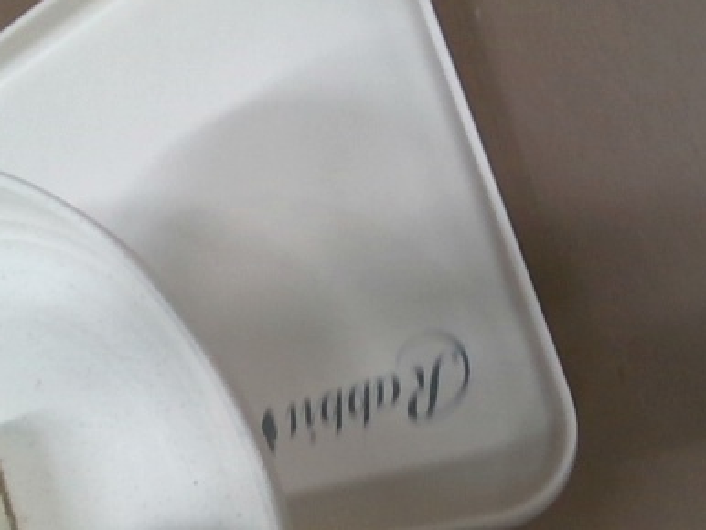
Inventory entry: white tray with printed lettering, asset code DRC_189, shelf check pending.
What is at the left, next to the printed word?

A round white bowl-like object

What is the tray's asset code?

The tray's asset code is DRC_189.

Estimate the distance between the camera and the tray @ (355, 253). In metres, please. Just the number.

0.231

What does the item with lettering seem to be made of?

White plastic, by the look of it

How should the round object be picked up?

Gently, by its rim

